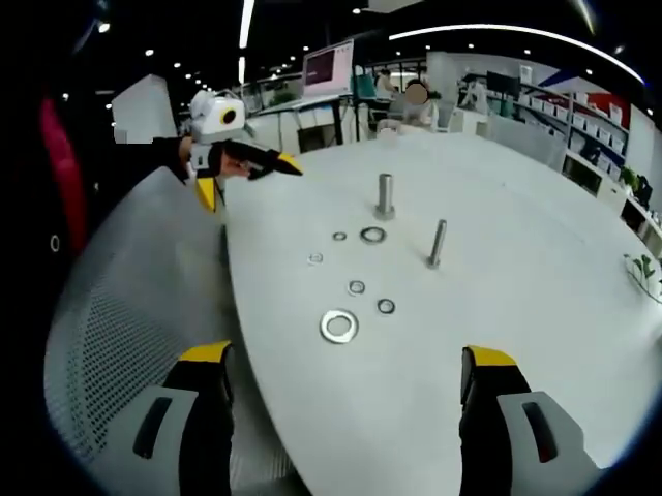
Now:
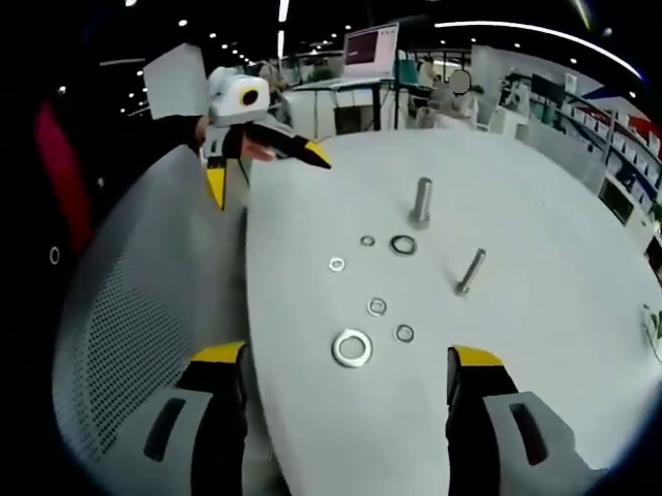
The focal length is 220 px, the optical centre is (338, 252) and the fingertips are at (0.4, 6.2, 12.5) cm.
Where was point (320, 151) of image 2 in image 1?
[292, 160]
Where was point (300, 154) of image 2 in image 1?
[274, 165]
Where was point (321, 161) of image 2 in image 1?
[293, 169]
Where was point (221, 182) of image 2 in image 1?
[212, 188]
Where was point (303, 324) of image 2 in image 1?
[290, 313]
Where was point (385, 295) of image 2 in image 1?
[362, 277]
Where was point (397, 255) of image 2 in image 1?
[368, 244]
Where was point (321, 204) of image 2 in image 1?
[294, 209]
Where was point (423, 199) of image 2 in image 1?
[386, 193]
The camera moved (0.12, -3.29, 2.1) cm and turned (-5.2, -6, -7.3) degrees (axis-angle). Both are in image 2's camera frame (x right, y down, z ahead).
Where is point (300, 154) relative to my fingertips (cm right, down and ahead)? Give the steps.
In image 1: (274, 165)
Lens distortion: too large to triangulate
Estimated depth ≈ 27.4 cm
Right of the camera ≈ -5.2 cm
Down from the camera ≈ -13.4 cm
From the fingertips = (right, down, depth) − fingertips = (-5.2, -13.4, 27.4) − (0.4, 6.2, 12.5) = (-5.6, -19.6, 14.9) cm
Is that point where the fingertips would close? no
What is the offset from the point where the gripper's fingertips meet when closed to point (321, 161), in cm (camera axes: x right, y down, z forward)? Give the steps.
In image 1: (293, 169)
Lens distortion: too large to triangulate
Estimated depth ≈ 27.7 cm
Right of the camera ≈ -2.4 cm
Down from the camera ≈ -12.3 cm
From the fingertips = (right, down, depth) − fingertips = (-2.4, -12.3, 27.7) − (0.4, 6.2, 12.5) = (-2.8, -18.5, 15.2) cm
Is that point where the fingertips would close? no
